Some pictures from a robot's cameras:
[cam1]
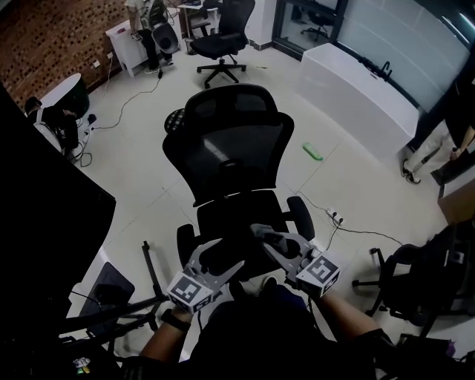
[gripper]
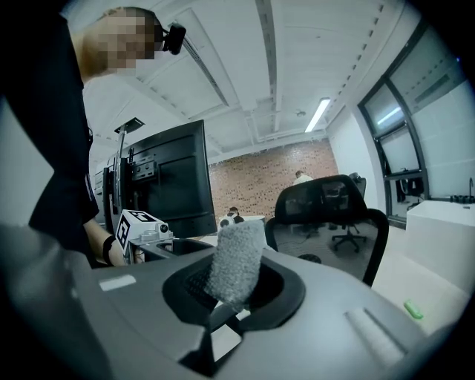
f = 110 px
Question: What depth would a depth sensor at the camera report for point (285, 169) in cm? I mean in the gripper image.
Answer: 321.0 centimetres

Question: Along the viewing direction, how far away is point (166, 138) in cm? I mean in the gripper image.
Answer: 61.1 centimetres

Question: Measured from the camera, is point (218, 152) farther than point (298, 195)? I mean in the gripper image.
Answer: yes

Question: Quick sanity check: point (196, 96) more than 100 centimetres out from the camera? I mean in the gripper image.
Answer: yes

